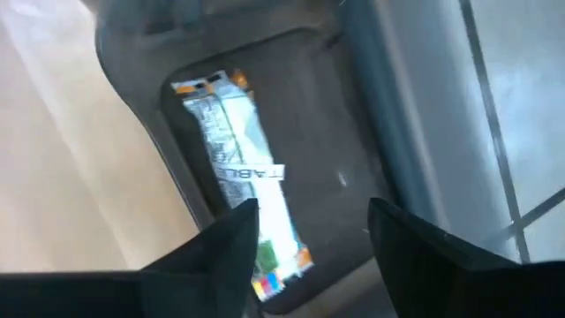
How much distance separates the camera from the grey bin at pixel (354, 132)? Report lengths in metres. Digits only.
0.210
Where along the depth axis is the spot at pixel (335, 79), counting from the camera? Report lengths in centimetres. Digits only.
20.3
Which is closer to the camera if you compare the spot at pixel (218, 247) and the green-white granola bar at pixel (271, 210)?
spot at pixel (218, 247)
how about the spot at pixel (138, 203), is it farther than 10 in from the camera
No.
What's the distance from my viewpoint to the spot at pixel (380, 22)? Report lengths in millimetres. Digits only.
178
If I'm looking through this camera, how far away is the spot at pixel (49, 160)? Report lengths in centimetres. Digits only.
14.9
